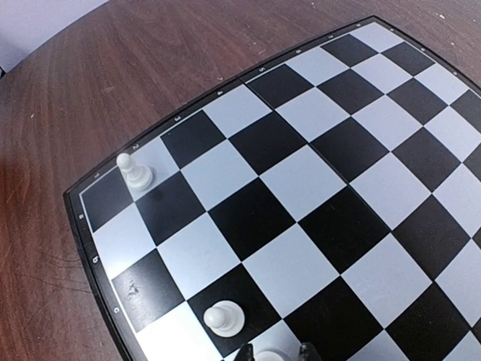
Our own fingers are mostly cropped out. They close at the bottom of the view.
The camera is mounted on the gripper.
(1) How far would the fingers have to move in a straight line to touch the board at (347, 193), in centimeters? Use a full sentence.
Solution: Measured from the fingertips, the board at (347, 193) is 8.2 cm away.
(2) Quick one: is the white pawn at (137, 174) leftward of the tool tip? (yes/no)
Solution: yes
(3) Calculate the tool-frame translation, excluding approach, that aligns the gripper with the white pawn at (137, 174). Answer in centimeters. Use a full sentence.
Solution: Aligning the claw with the white pawn at (137, 174) in gripper coordinates takes 7.5 cm left and 4.2 cm up.
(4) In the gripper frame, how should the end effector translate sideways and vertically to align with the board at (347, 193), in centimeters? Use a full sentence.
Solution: The in-plane displacement from the gripper axis to the board at (347, 193) amounts to 3.5 cm right and 3.5 cm up.
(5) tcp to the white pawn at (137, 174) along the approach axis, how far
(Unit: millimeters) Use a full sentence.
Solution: The forward offset of the white pawn at (137, 174) from the gripper's fingertips along the gripper's pointing direction is 76 mm.
